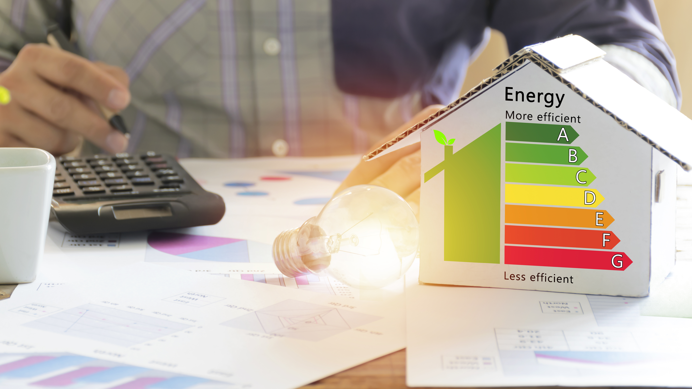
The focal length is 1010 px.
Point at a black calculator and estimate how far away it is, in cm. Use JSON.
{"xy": [130, 194], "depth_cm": 59.0}
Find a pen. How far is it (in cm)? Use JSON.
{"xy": [66, 46], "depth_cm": 86.9}
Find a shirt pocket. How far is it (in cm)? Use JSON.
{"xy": [403, 9], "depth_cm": 86.4}
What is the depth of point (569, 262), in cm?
48.9
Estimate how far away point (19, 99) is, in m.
0.74
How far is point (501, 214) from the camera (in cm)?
49.3
